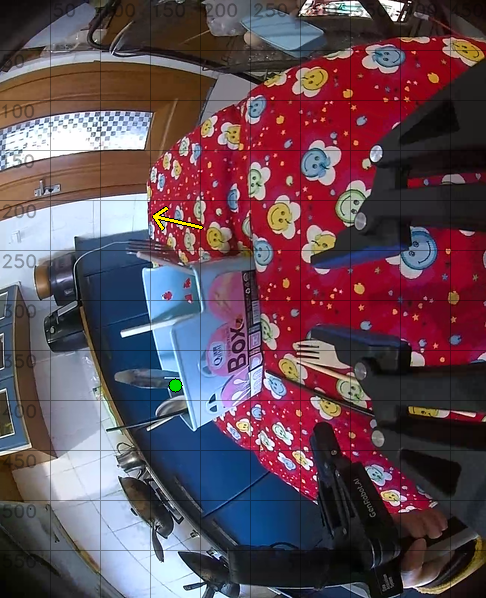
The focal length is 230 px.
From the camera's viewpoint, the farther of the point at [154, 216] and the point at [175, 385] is the point at [154, 216].
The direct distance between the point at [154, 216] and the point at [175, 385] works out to 35.2cm.
